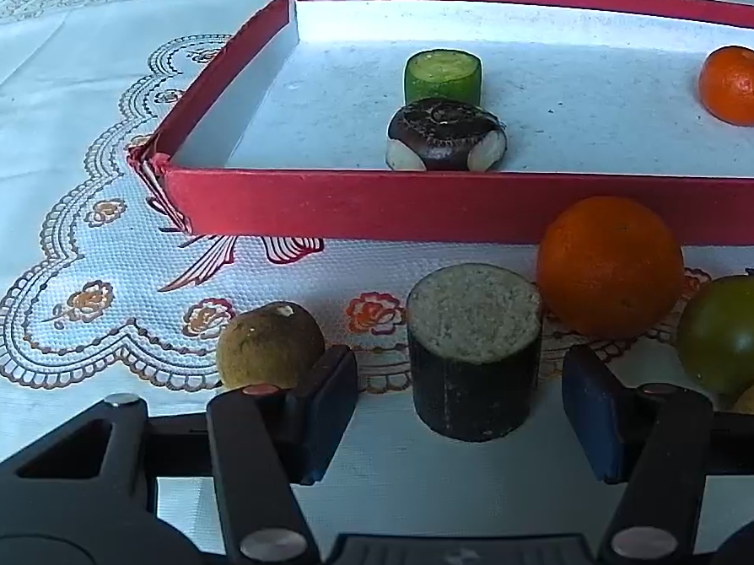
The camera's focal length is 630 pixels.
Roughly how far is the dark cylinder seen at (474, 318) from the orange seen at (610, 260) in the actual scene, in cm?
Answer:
4.6 centimeters
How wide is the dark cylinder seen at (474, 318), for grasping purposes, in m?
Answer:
0.030 meters
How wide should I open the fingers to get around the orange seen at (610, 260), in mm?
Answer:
42 millimeters
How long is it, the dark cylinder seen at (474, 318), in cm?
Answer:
4.5 centimeters
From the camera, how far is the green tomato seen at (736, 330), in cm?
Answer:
15.3 centimeters
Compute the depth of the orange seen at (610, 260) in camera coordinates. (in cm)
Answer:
16.9 centimeters
